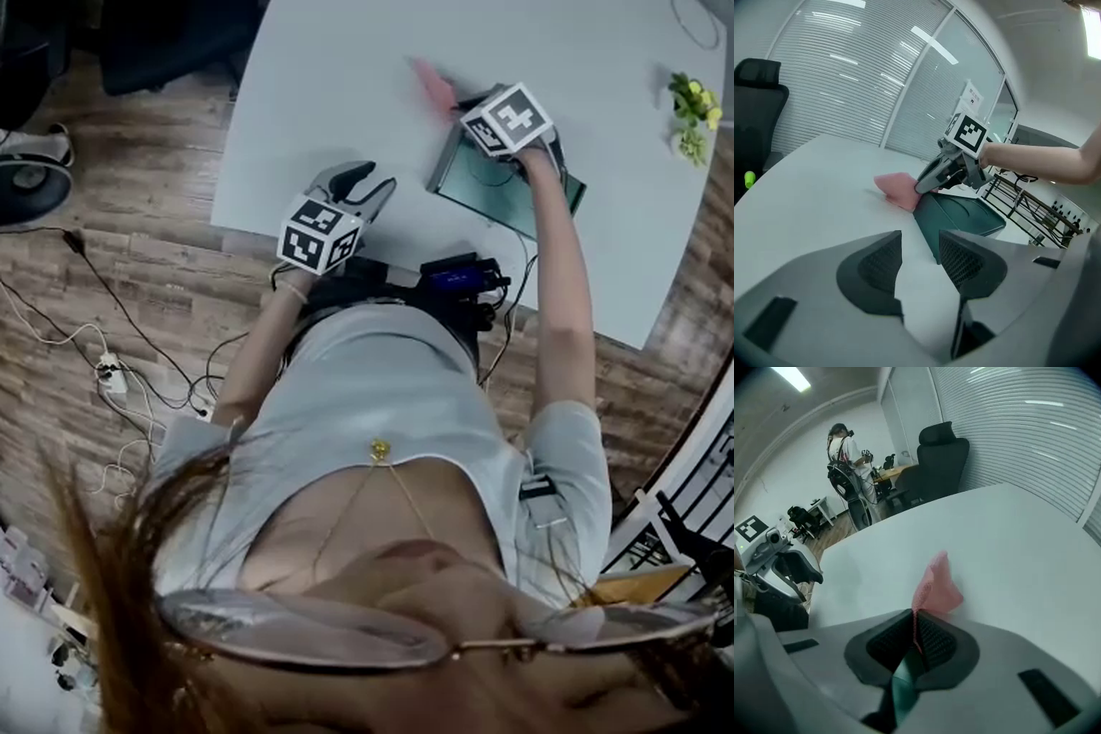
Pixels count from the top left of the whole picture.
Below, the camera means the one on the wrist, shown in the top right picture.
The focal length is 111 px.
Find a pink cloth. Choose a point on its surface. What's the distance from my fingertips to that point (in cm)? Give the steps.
Where the fingertips would meet: pixel (925, 228), depth ≈ 11.0 cm
Pink cloth: pixel (899, 188), depth ≈ 26.2 cm
Forward = object depth - fingertip depth = 26.2 - 11.0 = 15.2 cm
Right of the fingertips ≈ -5.3 cm
Down from the fingertips ≈ -2.6 cm
Distance = sqrt(forward^2 + right^2 + down^2) = sqrt(15.2^2 + (-5.3)^2 + (-2.6)^2) = 16.3 cm
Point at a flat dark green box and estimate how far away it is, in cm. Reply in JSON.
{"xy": [967, 213], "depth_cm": 25.3}
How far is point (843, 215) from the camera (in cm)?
19.0
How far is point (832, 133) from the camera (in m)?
0.64
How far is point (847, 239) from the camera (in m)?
0.15
